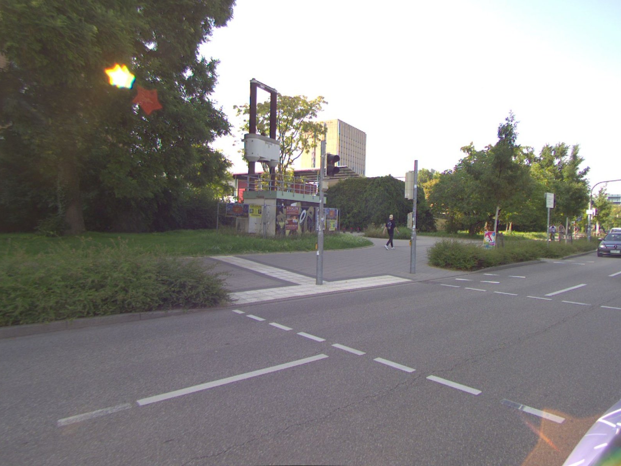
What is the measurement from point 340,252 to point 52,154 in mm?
10967

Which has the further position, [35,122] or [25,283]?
[35,122]

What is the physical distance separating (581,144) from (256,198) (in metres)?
20.6

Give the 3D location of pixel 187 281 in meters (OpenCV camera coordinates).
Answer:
(-2.16, 0.82, 6.72)

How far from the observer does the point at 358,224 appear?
138 ft

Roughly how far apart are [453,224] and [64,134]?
1620 inches

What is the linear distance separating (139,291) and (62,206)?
503 inches

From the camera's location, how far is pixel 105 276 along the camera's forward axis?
20.4 ft

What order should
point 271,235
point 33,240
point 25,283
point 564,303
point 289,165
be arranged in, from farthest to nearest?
point 289,165 > point 271,235 > point 33,240 > point 564,303 > point 25,283

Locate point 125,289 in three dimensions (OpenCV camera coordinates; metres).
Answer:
(-3.00, 0.89, 6.18)

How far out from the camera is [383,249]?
750 inches

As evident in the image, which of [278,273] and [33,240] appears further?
[33,240]

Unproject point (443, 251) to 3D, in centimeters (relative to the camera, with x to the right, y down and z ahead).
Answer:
(495, 66, 1444)

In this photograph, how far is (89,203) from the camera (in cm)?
2001

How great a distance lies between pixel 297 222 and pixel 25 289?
16.7 m

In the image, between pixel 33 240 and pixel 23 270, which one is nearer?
pixel 23 270

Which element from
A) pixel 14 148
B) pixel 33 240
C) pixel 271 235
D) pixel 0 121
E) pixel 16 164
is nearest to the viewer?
pixel 0 121

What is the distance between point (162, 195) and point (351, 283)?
16.9 m

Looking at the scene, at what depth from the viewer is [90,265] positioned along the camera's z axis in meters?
6.13

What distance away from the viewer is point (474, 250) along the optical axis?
13046mm

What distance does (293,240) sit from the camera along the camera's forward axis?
18313 millimetres

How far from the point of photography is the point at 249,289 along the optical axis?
8501mm

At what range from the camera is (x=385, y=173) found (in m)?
40.7
